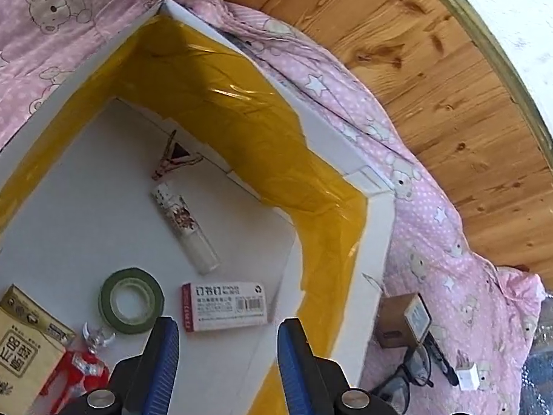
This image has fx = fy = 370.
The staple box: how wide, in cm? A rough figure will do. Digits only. 4
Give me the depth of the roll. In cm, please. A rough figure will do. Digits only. 26
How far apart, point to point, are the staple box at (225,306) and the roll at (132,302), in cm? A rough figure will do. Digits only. 7
